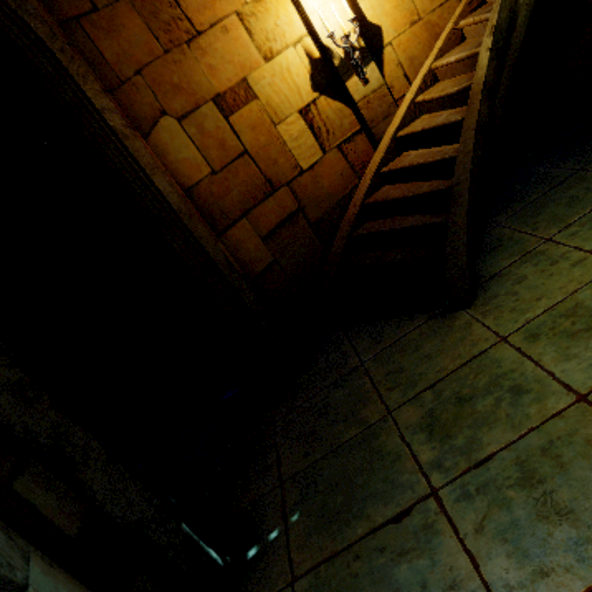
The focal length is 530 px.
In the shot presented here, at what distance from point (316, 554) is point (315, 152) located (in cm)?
538

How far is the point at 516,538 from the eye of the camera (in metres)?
2.59

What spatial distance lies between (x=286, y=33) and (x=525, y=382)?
18.0ft

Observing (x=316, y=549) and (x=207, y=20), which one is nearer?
(x=316, y=549)

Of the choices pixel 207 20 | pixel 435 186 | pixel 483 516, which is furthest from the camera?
pixel 207 20

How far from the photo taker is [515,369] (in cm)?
381

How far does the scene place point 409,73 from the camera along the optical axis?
7.48 meters

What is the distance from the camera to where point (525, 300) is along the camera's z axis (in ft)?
14.9

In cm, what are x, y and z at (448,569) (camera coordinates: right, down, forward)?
(84, 151, 268)

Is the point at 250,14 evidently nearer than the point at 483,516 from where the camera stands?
No

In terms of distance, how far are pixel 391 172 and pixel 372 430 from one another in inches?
151

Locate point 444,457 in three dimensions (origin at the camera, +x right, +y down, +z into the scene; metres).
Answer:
(1.03, 1.12, 3.47)

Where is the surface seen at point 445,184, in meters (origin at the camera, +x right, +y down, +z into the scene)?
(1.59, -1.13, 5.64)

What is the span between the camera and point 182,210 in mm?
6012

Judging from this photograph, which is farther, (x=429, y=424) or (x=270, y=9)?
(x=270, y=9)

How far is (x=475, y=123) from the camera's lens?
16.7 feet

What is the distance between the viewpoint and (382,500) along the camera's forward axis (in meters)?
3.47

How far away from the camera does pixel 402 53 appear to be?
24.3 feet

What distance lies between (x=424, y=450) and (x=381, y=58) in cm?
563

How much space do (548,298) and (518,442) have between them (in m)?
1.65

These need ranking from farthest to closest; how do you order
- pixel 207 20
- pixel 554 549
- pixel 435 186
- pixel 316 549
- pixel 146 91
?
pixel 207 20
pixel 146 91
pixel 435 186
pixel 316 549
pixel 554 549

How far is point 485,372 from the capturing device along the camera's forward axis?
13.1 ft

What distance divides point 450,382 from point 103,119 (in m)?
4.14
